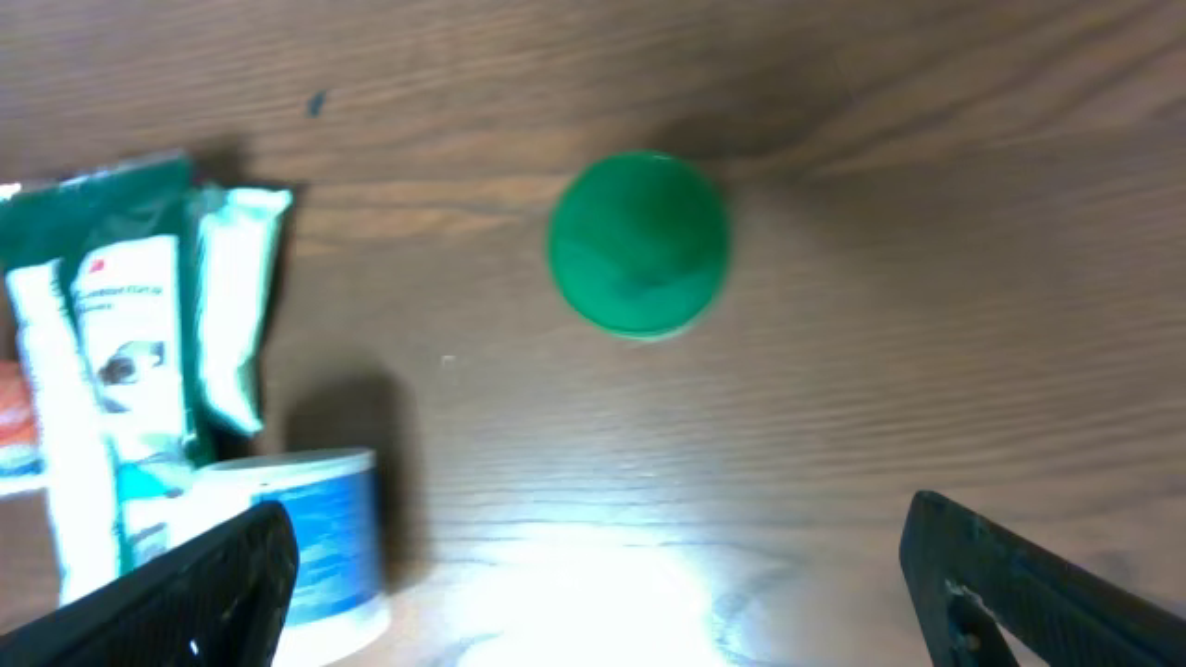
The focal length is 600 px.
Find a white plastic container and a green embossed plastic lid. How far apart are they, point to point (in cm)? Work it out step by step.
White plastic container: pixel (319, 482), depth ≈ 25.7 cm
Green embossed plastic lid: pixel (640, 221), depth ≈ 21.2 cm
Offset across the image ≈ 16.9 cm
Depth offset = 25.7 - 21.2 = 4.5 cm
Total distance = √(offset across the image² + depth offset²) = √(16.9² + 4.5²) = 17.5 cm
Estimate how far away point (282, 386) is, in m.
0.327
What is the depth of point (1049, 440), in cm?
25.9
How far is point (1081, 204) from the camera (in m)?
0.261
